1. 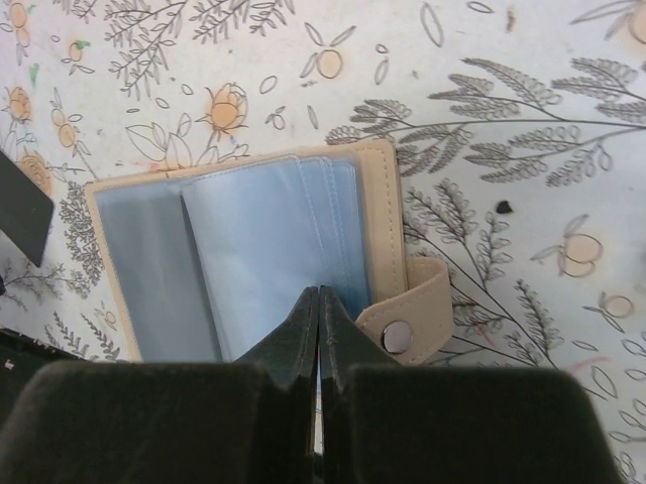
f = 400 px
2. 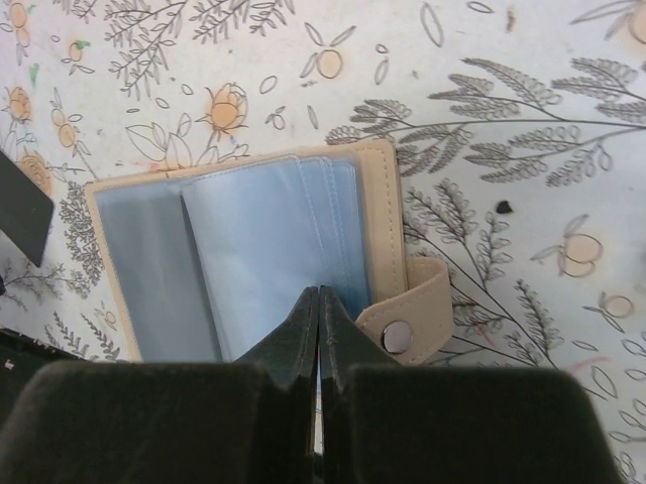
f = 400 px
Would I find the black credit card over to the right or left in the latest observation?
Left.

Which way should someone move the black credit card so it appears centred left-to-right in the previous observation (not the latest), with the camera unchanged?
Right.

